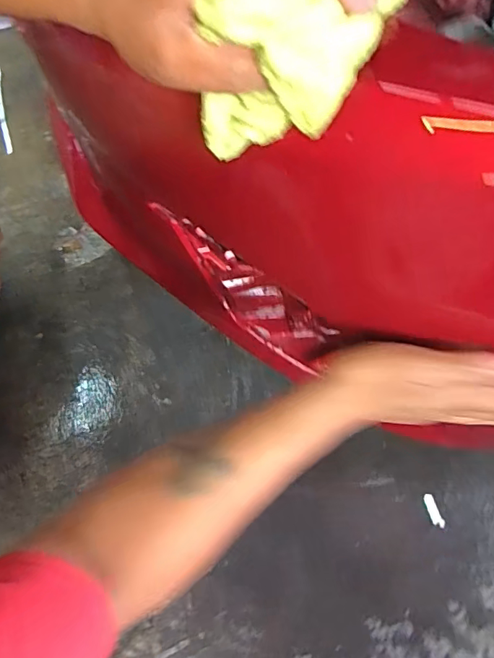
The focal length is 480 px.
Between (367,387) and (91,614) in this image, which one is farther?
(367,387)

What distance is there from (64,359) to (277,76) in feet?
2.223

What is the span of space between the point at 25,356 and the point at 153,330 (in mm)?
228

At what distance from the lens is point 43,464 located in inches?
28.23

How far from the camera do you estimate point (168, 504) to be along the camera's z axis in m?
0.333

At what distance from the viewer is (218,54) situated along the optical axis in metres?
0.228

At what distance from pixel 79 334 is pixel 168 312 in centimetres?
16.3

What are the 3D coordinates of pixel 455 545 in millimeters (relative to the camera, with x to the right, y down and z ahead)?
(296, 318, 726)

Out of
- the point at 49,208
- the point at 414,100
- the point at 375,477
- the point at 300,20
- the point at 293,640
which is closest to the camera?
the point at 300,20

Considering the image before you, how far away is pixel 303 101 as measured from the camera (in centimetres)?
23.5

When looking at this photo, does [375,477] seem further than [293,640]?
Yes

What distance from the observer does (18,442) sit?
0.726 m

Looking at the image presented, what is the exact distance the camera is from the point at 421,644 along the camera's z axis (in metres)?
0.691

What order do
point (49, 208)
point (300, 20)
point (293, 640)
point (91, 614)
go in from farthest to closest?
1. point (49, 208)
2. point (293, 640)
3. point (91, 614)
4. point (300, 20)

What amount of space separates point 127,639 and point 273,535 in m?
0.255

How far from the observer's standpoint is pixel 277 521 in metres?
0.724

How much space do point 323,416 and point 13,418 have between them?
596 mm

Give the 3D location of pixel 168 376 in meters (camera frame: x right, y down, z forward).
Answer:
(-0.138, 0.084, 0.797)

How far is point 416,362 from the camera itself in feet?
1.109

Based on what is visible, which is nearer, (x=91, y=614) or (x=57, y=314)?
(x=91, y=614)

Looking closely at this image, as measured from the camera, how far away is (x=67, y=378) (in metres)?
0.775

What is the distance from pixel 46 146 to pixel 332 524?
0.905m

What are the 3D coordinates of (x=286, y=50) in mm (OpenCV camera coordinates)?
(15, -118, 215)
